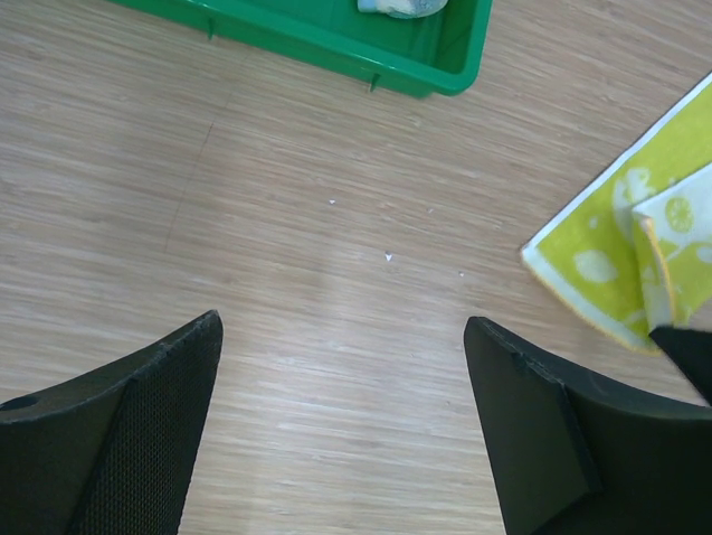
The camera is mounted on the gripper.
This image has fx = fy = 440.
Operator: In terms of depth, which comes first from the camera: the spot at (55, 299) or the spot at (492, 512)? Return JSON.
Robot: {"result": "spot at (55, 299)"}
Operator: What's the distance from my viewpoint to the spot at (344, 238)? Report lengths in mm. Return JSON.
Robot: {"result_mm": 349}
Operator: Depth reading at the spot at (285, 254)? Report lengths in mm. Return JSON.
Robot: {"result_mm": 339}
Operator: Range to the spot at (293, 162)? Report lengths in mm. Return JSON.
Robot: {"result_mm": 339}
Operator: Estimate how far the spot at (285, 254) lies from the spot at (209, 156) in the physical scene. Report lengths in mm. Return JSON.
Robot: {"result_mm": 92}
